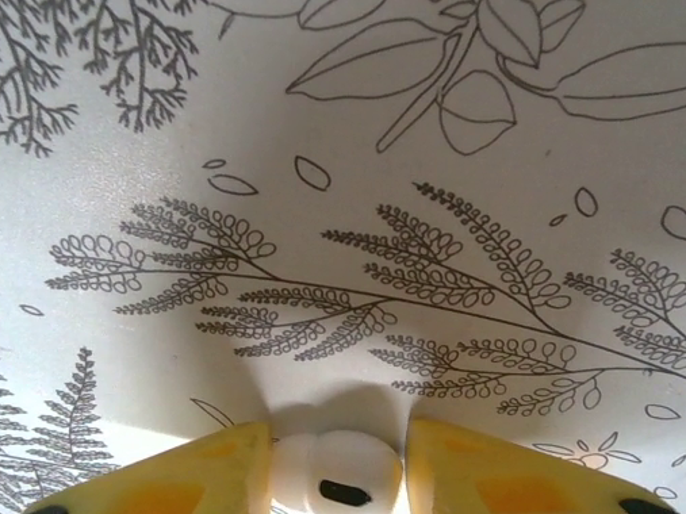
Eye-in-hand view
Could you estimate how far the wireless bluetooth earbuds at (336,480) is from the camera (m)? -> Somewhere near 0.087 m.
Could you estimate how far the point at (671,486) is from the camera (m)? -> Somewhere near 0.100 m.
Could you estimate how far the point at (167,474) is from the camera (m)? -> Somewhere near 0.072 m.
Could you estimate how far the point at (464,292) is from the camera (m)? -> Somewhere near 0.075 m.
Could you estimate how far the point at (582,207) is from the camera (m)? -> Somewhere near 0.067 m.
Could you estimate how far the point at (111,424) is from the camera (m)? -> Somewhere near 0.093 m.
